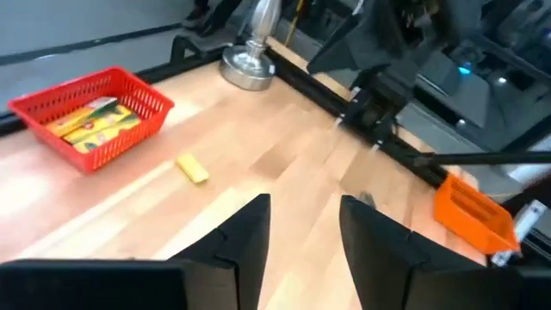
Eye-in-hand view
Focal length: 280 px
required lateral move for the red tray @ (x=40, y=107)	Left.
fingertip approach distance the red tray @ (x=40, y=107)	25.2 cm.
